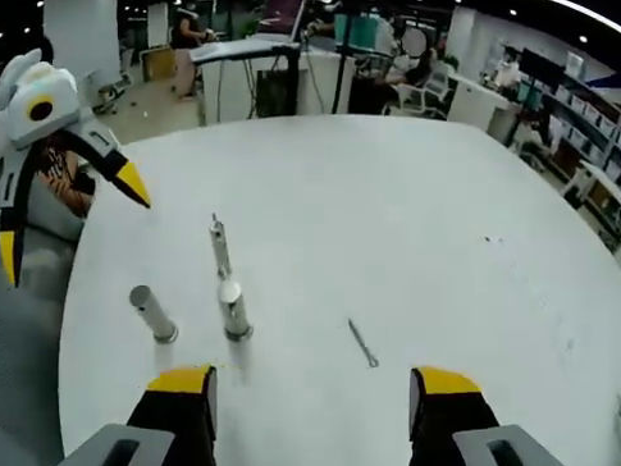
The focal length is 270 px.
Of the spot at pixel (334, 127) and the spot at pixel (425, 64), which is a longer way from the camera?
The spot at pixel (425, 64) is more distant.

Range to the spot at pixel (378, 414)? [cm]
18.2 centimeters.

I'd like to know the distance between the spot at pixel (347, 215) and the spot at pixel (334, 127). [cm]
Straight line: 32.3 centimeters.

